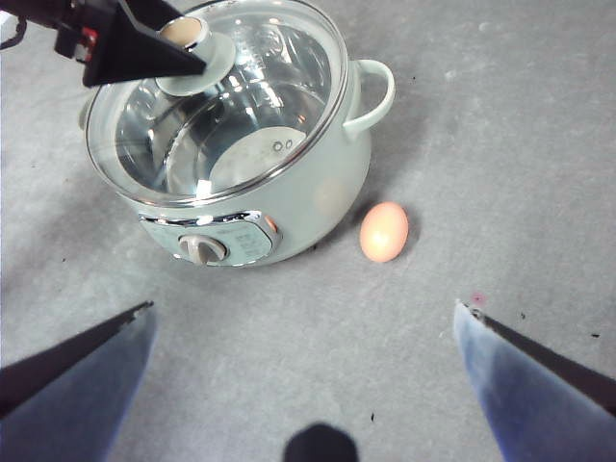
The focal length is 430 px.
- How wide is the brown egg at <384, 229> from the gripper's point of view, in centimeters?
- Approximately 4.2 centimeters.
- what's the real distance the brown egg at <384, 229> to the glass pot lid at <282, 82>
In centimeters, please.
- Looks like 19.2 centimeters.
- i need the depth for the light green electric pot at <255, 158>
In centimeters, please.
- About 47.8 centimeters.
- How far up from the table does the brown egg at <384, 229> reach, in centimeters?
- It's 3.7 centimeters tall.
